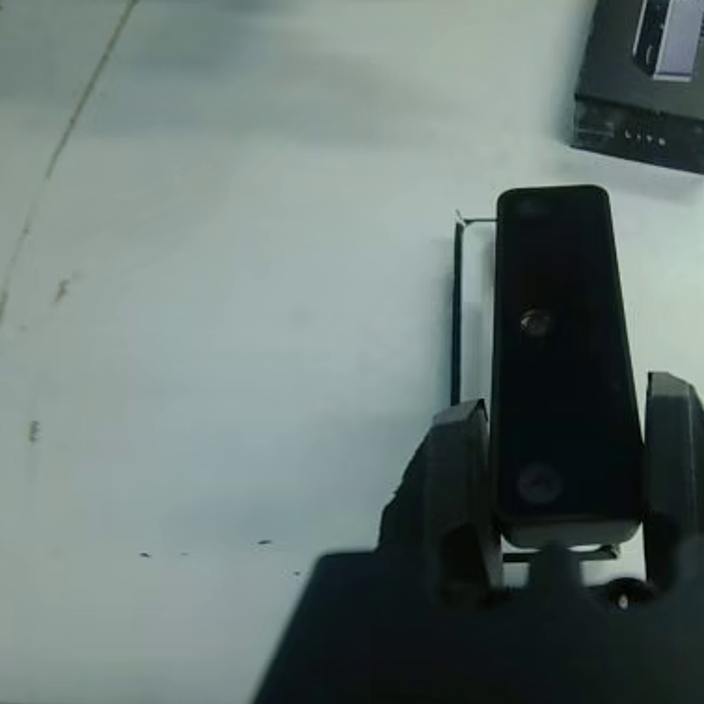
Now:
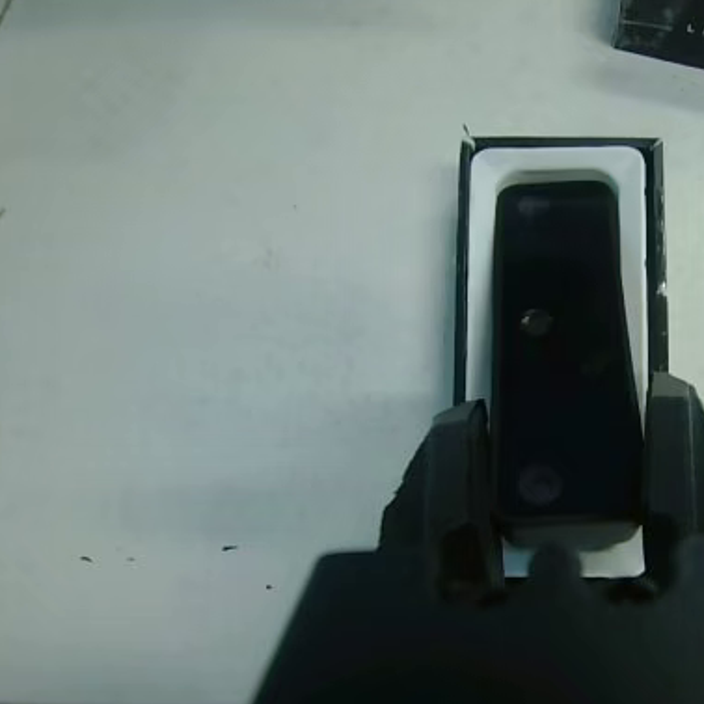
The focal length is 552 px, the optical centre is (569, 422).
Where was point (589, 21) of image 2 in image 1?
[552, 127]
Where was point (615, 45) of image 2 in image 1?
[571, 145]
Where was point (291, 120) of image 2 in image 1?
[317, 205]
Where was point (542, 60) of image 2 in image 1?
[515, 158]
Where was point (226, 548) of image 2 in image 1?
[260, 543]
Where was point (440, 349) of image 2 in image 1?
[435, 381]
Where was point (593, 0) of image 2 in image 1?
[554, 112]
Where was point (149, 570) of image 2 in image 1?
[194, 564]
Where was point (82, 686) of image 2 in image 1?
[132, 664]
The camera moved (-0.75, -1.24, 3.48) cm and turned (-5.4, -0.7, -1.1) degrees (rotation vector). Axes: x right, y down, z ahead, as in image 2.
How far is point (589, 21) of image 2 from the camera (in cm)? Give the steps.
Match in image 1: (552, 127)
Lens distortion: small
With the camera's turn undone = (552, 127) rotated by (5.4, 0.7, 1.1) degrees = (564, 56)
Parallax in y = 56 − 21 = 35 px
Pixels from centre = 56 − 422 = -366 px
Depth = (focal length × move down − pixels from centre × move ahead) ÷ parallax = (552 × (-1.24) − (-366) × 3.48) ÷ 35 = (-684.48 − (-1273.68)) ÷ 35 = 589.2 ÷ 35 = 16.8 cm
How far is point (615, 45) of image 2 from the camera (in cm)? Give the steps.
Match in image 1: (571, 145)
Lens distortion: small
With the camera's turn undone = (571, 145) rotated by (5.4, 0.7, 1.1) degrees = (584, 77)
Parallax in y = 77 − 45 = 32 px
Pixels from centre = 77 − 422 = -345 px
Depth = (focal length × move down − pixels from centre × move ahead) ÷ parallax = (552 × (-1.24) − (-345) × 3.48) ÷ 32 = (-684.48 − (-1200.6)) ÷ 32 = 516.12 ÷ 32 = 16.1 cm
